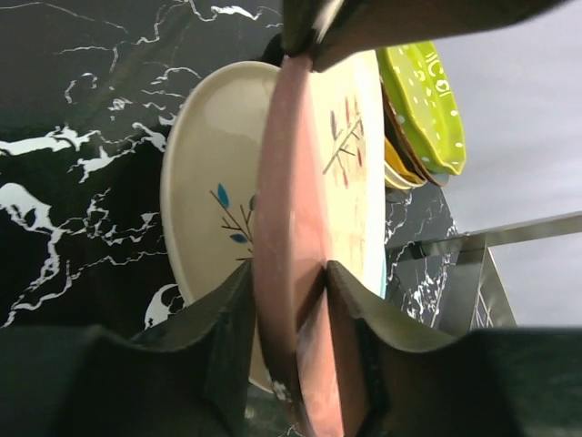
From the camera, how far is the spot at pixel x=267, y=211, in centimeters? roughly 10.2 centimetres
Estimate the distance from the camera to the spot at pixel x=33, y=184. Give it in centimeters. roughly 15.4 centimetres
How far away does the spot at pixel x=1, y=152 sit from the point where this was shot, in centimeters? roughly 14.8 centimetres
